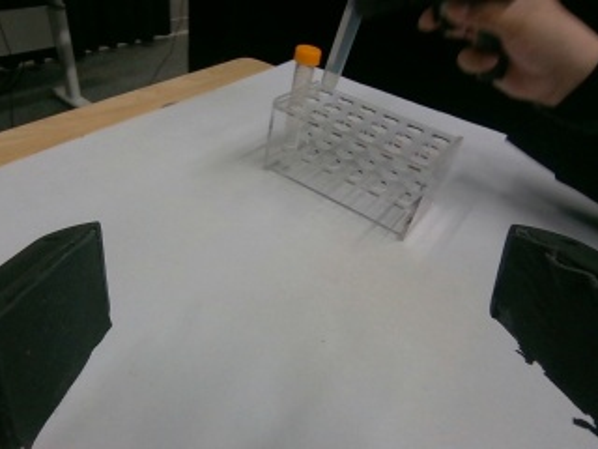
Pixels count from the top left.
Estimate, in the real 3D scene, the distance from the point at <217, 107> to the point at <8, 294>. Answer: 472 mm.
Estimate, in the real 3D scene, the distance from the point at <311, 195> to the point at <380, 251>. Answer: 87 mm.
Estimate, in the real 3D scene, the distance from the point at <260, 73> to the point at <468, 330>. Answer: 474 mm.
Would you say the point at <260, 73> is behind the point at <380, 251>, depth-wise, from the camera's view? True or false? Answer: True.
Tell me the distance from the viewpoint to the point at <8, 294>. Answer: 58 mm.
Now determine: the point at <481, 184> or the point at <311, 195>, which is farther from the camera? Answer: The point at <481, 184>.
